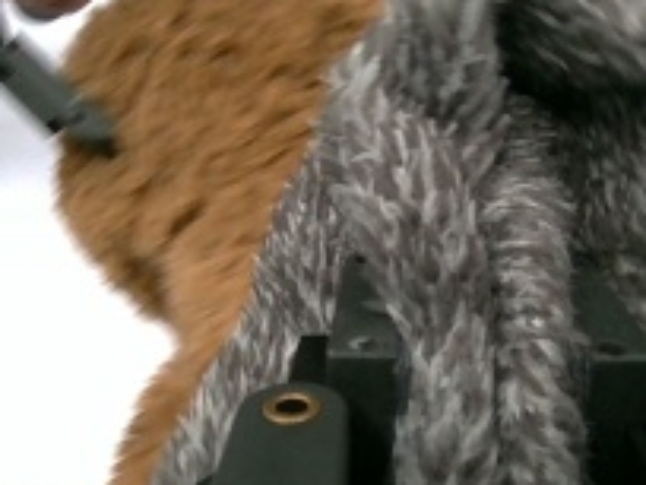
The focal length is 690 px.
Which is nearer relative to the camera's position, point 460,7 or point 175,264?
point 460,7

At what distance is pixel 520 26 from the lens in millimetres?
89

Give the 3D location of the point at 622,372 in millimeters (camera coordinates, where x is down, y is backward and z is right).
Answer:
(14, -70, 32)

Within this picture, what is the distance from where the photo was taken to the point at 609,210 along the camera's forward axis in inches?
3.83

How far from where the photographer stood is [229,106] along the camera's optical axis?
0.198 meters

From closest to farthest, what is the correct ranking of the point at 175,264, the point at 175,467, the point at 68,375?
the point at 175,467 → the point at 175,264 → the point at 68,375

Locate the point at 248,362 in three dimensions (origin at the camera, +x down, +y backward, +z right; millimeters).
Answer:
(17, -98, -10)

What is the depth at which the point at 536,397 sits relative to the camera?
0.229 ft

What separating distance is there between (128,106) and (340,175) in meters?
0.134

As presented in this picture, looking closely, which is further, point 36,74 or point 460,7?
point 36,74

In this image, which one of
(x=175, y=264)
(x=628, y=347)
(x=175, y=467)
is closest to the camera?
(x=628, y=347)

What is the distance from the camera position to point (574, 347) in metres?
0.074

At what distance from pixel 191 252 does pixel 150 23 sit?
75 mm

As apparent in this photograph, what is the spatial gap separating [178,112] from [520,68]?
0.127 meters

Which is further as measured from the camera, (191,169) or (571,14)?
(191,169)

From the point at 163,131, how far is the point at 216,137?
16 mm

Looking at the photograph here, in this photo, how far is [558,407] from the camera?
0.228 ft

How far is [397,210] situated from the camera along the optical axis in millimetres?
80

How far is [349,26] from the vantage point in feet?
0.661

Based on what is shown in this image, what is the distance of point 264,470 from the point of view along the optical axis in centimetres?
6.2

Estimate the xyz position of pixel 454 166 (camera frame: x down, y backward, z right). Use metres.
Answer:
(-0.009, -0.083, 0.016)

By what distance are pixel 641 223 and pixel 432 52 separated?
3.9 centimetres

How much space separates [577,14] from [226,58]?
134 mm
